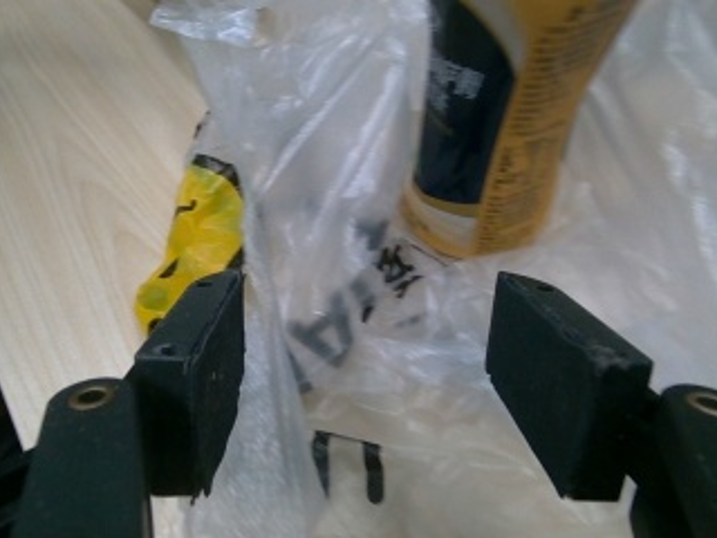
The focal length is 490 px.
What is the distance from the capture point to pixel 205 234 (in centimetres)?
18.2

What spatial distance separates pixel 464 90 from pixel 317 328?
0.087m

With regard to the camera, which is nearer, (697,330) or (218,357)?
(218,357)

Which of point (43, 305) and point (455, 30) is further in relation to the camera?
point (43, 305)

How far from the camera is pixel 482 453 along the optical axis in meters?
0.148

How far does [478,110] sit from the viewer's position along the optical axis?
149 millimetres

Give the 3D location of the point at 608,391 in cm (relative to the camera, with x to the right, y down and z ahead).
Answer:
(3.5, 1.7, 7.2)

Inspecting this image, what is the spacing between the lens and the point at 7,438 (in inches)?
10.19

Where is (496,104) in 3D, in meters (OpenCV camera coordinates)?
(0.040, -0.048, 0.144)

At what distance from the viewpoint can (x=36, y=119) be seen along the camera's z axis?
26.5 centimetres

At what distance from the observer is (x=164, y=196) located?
0.230m

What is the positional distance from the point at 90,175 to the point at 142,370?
213 millimetres

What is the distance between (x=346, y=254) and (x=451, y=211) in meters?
0.047

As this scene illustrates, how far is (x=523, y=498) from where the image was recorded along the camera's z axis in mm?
145

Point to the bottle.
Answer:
(507, 110)

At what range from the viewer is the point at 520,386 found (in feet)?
0.302

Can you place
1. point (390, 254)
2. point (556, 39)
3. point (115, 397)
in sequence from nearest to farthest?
point (115, 397) → point (556, 39) → point (390, 254)

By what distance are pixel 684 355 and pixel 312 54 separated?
174mm

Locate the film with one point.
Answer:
(328, 135)
